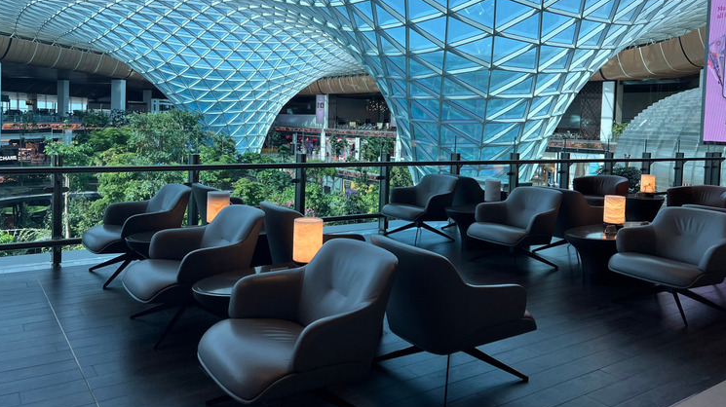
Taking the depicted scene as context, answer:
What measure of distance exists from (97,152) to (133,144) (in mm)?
1732

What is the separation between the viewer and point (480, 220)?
25.2 ft

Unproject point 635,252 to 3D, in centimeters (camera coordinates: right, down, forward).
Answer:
(278, 50, 600)

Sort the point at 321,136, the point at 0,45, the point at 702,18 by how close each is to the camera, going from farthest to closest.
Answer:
the point at 321,136 > the point at 0,45 > the point at 702,18

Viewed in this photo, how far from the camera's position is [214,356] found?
10.1 feet

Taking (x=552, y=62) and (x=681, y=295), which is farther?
(x=552, y=62)

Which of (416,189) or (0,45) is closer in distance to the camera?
(416,189)

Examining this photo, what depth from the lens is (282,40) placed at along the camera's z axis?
33208 mm

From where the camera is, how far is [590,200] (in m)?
9.58

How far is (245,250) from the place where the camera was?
4.74m

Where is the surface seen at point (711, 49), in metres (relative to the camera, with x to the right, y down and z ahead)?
(4.72, -2.09, 7.99)

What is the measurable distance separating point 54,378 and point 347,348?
6.61 ft

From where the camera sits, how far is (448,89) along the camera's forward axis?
67.4 ft

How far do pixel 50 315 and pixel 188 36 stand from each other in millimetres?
29690

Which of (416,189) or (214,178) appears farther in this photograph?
(416,189)

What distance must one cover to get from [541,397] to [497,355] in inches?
26.9

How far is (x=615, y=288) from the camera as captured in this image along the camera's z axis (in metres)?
6.31

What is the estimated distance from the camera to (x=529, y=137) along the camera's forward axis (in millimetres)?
23496

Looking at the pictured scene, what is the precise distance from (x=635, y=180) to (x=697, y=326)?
348 inches

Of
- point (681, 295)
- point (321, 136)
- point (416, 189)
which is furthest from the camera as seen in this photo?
point (321, 136)

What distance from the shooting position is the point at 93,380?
12.1 feet

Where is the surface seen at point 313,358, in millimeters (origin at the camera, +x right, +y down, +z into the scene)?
(-245, 766, 2892)

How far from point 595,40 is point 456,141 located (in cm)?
586
